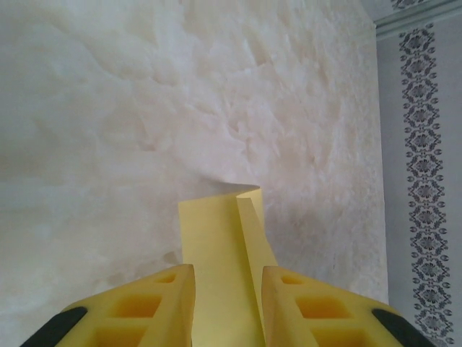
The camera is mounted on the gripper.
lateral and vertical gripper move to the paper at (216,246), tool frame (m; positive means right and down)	(-0.008, 0.066)
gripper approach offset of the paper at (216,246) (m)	0.096
